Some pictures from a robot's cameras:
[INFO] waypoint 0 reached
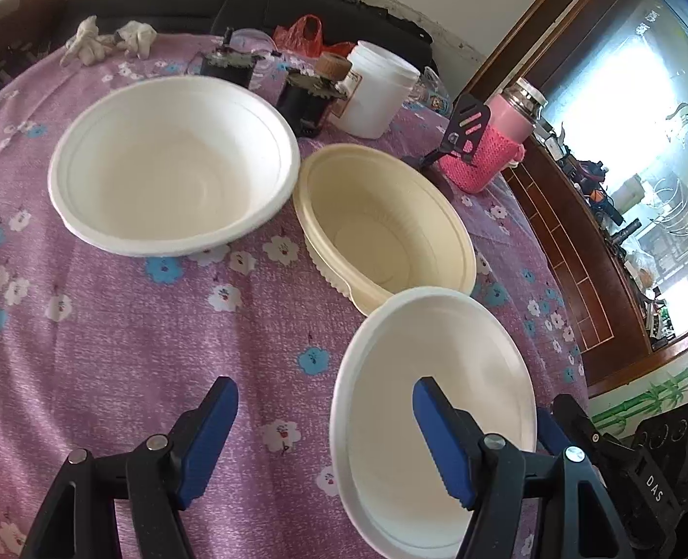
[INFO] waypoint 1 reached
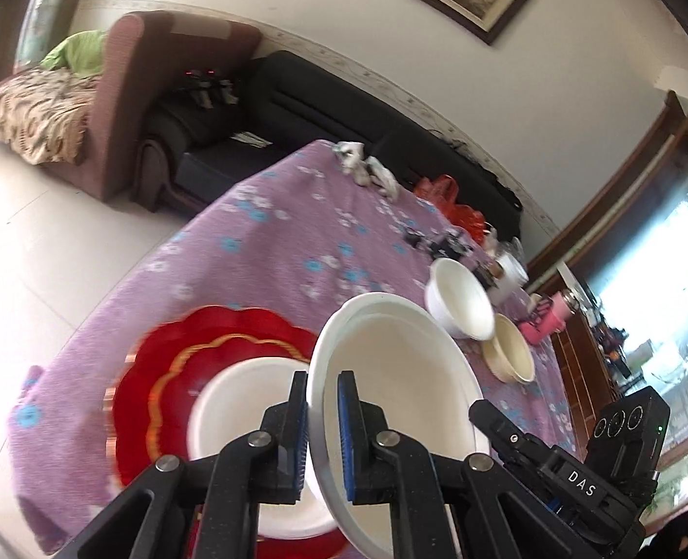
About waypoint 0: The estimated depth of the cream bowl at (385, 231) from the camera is 9.9 inches.
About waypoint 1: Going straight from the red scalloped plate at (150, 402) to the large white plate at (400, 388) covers 6.5 inches.
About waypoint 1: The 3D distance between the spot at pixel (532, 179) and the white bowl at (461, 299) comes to 66.7 inches.
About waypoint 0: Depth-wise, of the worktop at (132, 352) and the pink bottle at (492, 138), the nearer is the worktop.
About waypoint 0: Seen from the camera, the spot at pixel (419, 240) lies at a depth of 9.7 inches.
